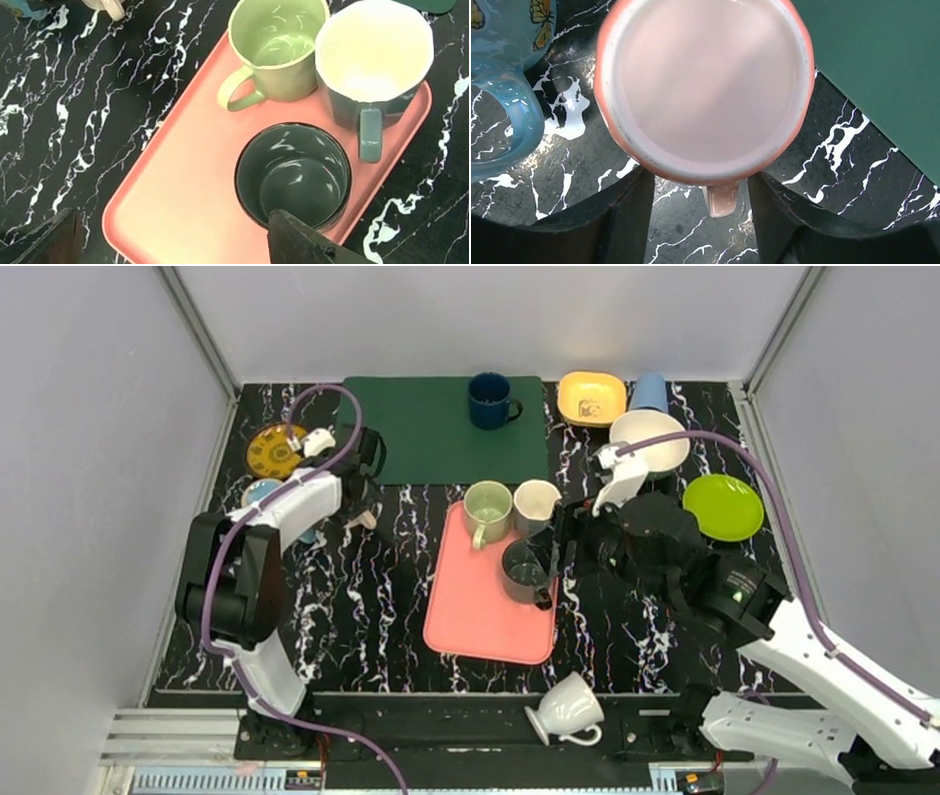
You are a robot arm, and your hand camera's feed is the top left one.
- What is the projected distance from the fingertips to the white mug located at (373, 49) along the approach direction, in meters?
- 0.194m
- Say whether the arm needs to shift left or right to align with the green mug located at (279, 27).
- Right
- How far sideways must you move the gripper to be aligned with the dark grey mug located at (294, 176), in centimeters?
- Right 11.2cm
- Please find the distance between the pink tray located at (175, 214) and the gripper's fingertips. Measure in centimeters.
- 30.4cm
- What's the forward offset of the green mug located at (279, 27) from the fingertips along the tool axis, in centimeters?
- 29.5cm
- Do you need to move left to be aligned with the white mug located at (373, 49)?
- Nope
